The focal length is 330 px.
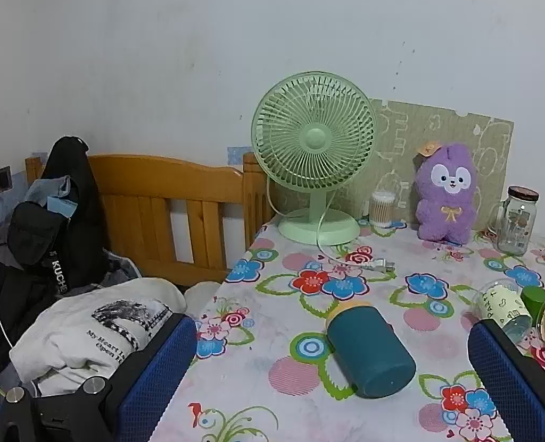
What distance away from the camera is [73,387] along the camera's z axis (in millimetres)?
428

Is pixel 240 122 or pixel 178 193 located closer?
pixel 240 122

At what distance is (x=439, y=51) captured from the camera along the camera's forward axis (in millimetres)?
591

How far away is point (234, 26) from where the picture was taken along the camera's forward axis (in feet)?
2.262

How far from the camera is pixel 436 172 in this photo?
2.068ft

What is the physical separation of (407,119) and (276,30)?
37.1 centimetres

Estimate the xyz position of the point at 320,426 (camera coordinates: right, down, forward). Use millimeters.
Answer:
(38, 196, 266)

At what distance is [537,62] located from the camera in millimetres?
517

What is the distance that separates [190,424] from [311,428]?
0.384ft

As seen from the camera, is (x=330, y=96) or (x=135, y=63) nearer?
(x=330, y=96)

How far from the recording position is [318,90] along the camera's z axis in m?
0.513

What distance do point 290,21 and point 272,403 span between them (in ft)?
2.420

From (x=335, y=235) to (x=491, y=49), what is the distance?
0.569 meters

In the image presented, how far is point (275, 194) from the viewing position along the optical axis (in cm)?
80.4

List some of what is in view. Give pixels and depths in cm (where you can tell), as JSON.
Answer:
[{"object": "purple plush toy", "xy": [444, 192], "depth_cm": 61.6}, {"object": "teal cup", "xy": [370, 351], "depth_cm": 29.8}, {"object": "small container", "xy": [381, 207], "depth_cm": 71.2}, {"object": "flowered tablecloth", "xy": [273, 389], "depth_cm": 31.5}, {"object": "green desk fan", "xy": [314, 149], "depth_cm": 53.3}, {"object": "glass jar", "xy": [519, 218]}]

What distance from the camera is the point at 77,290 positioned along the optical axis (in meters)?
0.766

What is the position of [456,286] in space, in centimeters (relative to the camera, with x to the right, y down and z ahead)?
(30.5, 11.2, 47.8)

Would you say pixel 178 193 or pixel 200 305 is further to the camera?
pixel 178 193
